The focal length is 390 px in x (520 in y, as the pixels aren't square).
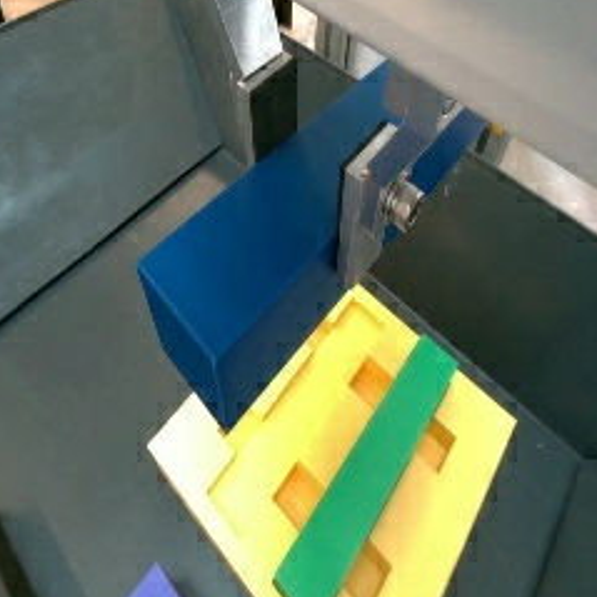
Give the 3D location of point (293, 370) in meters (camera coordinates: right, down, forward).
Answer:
(-0.005, 0.050, 0.360)

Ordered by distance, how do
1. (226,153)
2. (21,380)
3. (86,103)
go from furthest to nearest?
(226,153) → (86,103) → (21,380)

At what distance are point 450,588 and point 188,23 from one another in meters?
0.585

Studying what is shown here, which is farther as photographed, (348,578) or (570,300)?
(570,300)

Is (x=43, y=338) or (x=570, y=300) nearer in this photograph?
(x=570, y=300)

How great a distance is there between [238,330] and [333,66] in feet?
1.232

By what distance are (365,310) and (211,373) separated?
0.303m

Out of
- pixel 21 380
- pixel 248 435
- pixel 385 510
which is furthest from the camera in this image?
pixel 21 380

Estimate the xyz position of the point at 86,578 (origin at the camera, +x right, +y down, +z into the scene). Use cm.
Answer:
(-18.1, 17.9, 32.4)

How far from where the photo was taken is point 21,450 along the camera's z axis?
0.369 metres

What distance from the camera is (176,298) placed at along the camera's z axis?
0.115 meters

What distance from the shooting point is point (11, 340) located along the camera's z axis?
0.422 meters

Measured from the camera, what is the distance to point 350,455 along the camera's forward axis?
0.301 m

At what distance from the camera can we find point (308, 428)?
343 millimetres

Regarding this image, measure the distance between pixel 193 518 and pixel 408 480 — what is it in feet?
0.630

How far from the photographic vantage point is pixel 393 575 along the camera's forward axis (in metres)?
0.288

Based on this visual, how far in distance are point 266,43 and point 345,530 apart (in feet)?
0.789

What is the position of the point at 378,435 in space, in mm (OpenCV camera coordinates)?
(63, 82, 309)

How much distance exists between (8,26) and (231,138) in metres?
0.275

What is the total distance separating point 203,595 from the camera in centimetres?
32.3

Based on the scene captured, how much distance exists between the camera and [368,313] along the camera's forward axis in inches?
15.70

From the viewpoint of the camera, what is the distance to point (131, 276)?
1.544 feet

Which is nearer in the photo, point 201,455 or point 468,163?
point 201,455
